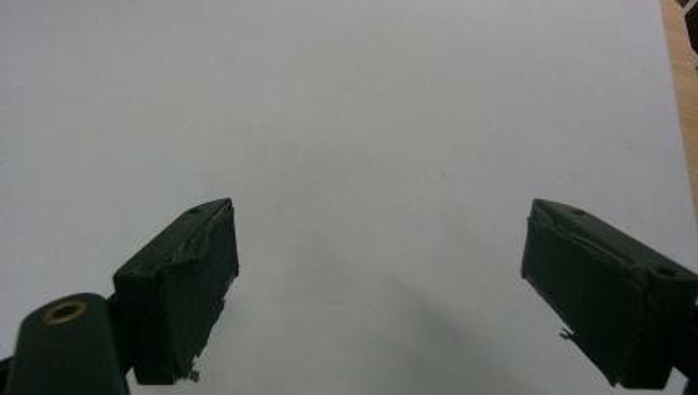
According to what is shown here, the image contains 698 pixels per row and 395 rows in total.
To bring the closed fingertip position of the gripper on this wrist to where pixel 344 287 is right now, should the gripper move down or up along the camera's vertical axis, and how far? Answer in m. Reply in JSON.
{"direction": "down", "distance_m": 0.022}

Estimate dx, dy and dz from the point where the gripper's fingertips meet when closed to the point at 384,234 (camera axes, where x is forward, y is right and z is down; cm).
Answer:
(2.5, 0.5, 0.6)

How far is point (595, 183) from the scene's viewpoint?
172mm

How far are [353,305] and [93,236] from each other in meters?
0.090

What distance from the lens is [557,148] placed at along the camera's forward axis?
0.181m

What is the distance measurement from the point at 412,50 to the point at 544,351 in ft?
0.549

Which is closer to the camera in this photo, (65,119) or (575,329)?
(575,329)

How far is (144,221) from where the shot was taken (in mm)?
124

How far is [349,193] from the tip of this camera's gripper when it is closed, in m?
0.035

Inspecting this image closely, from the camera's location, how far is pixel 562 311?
3.22 inches

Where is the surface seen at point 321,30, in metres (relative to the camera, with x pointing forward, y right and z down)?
(0.206, -0.015, -0.097)

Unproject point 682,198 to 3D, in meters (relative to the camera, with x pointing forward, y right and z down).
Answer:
(0.175, 0.165, 0.000)

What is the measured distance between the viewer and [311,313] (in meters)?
0.116

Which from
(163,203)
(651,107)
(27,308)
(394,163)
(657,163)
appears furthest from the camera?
(651,107)

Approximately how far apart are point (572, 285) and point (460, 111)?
12.5 cm

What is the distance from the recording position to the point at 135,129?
0.476 ft

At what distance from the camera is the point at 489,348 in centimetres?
11.9

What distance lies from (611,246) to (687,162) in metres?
0.187

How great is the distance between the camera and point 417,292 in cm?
12.6

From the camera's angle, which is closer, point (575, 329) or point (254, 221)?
point (575, 329)

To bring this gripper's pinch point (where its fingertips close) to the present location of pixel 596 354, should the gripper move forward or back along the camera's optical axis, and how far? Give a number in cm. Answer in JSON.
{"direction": "back", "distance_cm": 4.0}

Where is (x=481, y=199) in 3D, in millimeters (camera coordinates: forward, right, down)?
(154, 58, 1)

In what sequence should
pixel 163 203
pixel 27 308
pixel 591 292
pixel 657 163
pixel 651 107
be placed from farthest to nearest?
pixel 651 107 > pixel 657 163 > pixel 163 203 > pixel 27 308 > pixel 591 292

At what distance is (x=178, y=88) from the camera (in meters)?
0.161

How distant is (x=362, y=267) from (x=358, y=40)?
0.140 m

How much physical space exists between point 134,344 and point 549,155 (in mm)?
186

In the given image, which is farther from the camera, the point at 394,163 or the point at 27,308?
the point at 394,163
